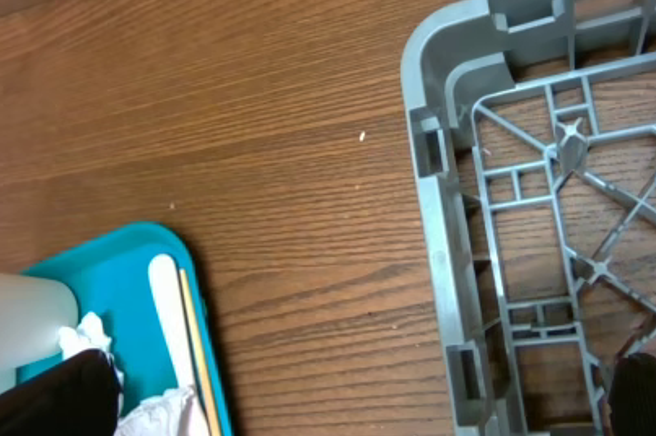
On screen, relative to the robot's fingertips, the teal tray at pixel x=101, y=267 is higher.
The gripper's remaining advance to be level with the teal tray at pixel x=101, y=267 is 26 cm.
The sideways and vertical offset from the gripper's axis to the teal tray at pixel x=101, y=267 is 20 cm left and 15 cm down.
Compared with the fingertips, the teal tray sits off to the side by 20 cm left.
